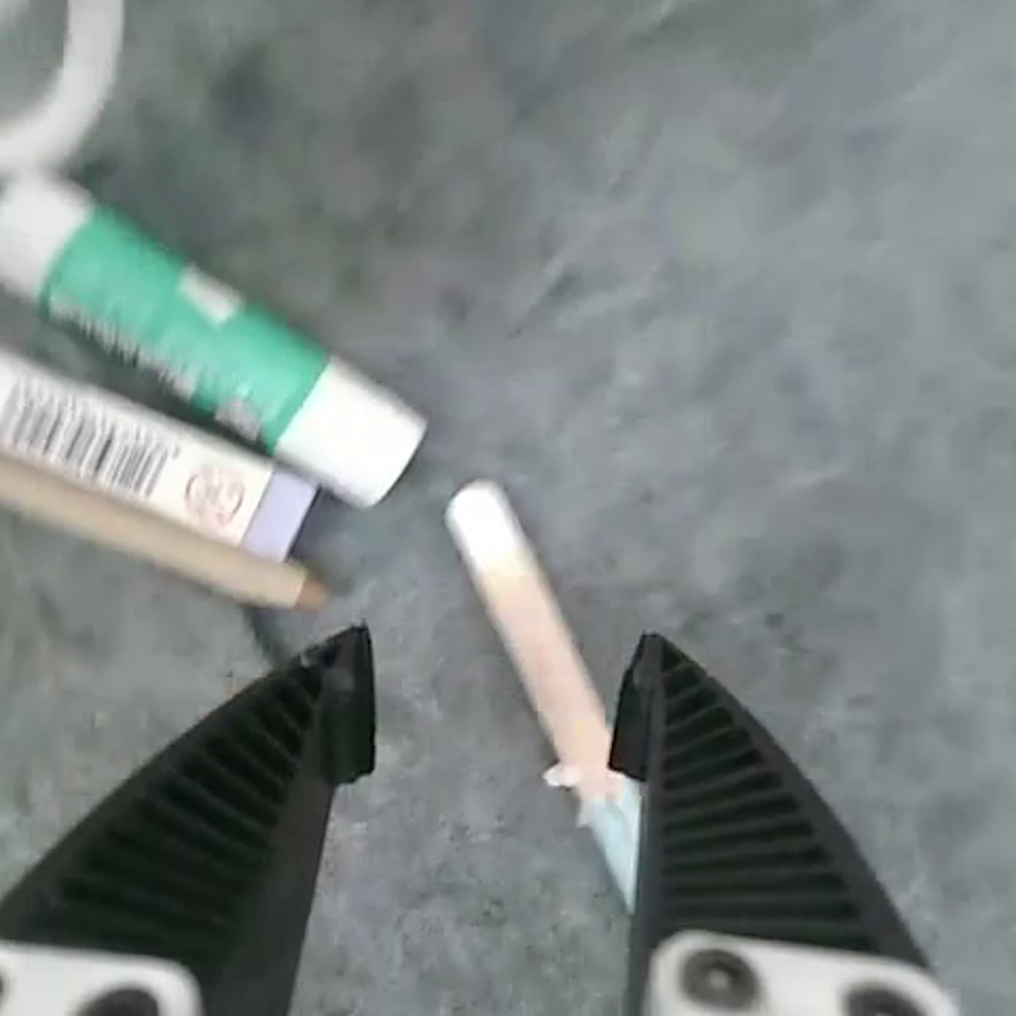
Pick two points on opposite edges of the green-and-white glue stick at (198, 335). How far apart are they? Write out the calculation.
Physical size ≈ 2.0 cm
Opposite edges: (170, 383), (227, 289)
Size in the image = sqrt((227 - 170)^2 + (383 - 289)^2) = 110 px
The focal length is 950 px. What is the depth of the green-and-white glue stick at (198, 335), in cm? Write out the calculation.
Depth = focal length * physical size / size in the image = 950 * 2.0 / 110 = 17.3 cm
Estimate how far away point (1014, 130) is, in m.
0.20
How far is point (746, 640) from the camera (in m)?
0.21
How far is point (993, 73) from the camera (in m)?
0.20
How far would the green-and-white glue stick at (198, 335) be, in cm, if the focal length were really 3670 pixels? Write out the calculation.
Depth = focal length * physical size / size in the image = 3670 * 2.0 / 110 = 66.7 cm
